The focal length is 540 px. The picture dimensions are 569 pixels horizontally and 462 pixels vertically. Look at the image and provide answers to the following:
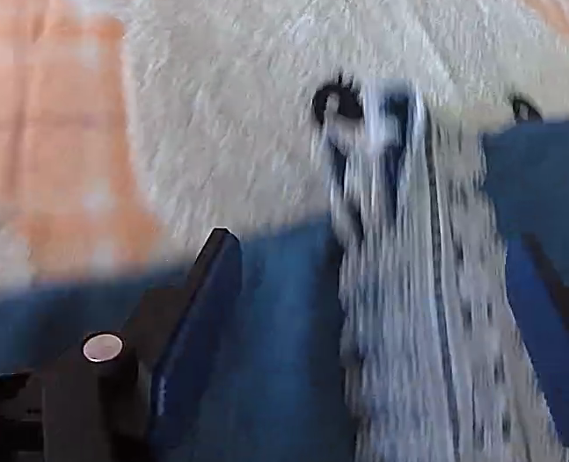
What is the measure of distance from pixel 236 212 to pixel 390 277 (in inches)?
2.30

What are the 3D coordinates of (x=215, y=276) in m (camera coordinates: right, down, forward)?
(-0.014, 0.009, 0.106)

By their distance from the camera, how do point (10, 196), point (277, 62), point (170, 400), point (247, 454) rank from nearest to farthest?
1. point (170, 400)
2. point (247, 454)
3. point (10, 196)
4. point (277, 62)

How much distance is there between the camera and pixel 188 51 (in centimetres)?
20.8

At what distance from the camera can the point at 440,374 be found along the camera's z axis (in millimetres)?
154

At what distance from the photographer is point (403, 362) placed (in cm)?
15.5

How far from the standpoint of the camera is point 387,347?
0.517 feet

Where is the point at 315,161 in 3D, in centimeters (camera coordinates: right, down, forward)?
(1.2, -2.7, 21.1)

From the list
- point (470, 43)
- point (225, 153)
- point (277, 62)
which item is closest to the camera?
point (225, 153)

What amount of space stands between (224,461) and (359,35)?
0.20 meters

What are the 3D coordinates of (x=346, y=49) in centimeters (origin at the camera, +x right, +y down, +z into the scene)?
(2.8, -8.4, 24.0)

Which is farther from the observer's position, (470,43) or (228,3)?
(470,43)

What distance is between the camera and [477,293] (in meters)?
0.17

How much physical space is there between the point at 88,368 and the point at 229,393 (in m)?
0.07

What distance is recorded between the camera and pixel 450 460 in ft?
0.49

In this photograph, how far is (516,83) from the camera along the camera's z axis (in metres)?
0.27

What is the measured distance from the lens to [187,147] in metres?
0.19

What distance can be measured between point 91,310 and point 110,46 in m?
0.11

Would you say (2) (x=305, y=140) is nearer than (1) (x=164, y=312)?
No

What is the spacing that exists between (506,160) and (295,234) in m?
0.10

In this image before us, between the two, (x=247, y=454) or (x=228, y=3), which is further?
(x=228, y=3)

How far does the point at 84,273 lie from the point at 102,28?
9.9 centimetres

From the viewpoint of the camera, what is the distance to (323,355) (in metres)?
0.16
